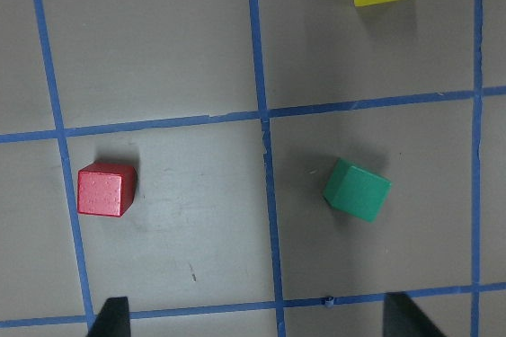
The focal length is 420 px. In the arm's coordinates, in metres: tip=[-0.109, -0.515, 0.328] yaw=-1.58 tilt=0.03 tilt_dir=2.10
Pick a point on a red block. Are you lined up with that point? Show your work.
Red block: at (105, 189)
Where the gripper would land: (240, 166)
Error right in the image ≈ -0.147 m
Error up in the image ≈ -0.014 m
Image right, in the arm's axes = (cos(yaw), sin(yaw)) = (cos(-1.58), sin(-1.58)) = (-0.009, -1.000)
Image up, in the arm's axes = (-sin(yaw), cos(yaw)) = (1.000, -0.009)
Move = error right · image right + error up · image up = -0.147 · (-0.009, -1.000) + (-0.014) · (1.000, -0.009) = (-0.013, 0.147) m
Target = tip + move = (-0.109, -0.515) + (-0.013, 0.147) = (-0.122, -0.368) m
Length of the move = √((-0.013)² + 0.147²) = 0.148 m
Lined up (within 0.02 m)? 0.148 ≥ 0.02, so no
